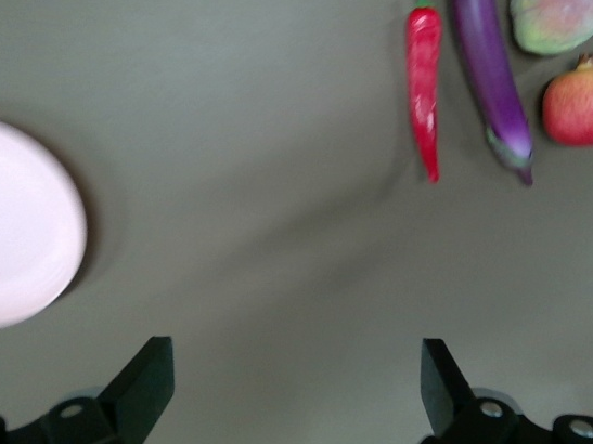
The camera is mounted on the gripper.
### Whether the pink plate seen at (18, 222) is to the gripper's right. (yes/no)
No.

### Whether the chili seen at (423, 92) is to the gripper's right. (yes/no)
Yes.

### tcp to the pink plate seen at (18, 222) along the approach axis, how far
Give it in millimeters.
Close to 232 mm.

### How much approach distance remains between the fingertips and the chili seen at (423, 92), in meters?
0.251 m from the fingertips.

